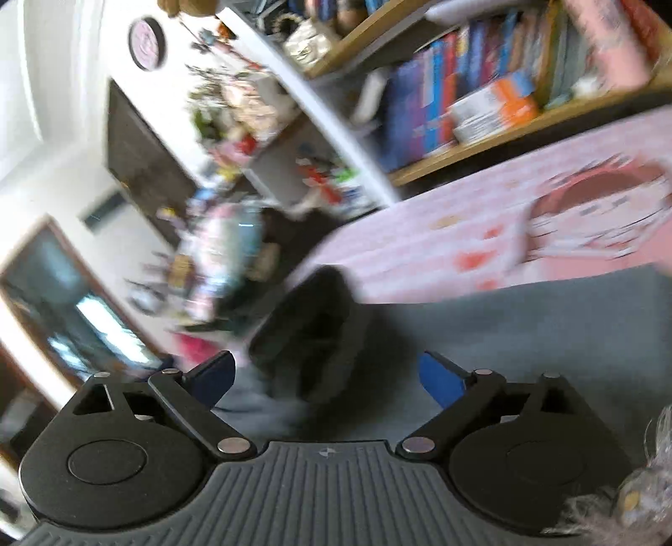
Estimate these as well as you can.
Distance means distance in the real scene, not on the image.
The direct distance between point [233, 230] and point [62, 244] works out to 248.4 centimetres.
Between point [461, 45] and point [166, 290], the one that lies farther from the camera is point [166, 290].
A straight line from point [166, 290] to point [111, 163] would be 124.9 centimetres long.
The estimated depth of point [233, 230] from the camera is 74.7 centimetres.
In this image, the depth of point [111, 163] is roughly 211.9 centimetres.
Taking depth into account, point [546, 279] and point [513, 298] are 5.4 centimetres apart.
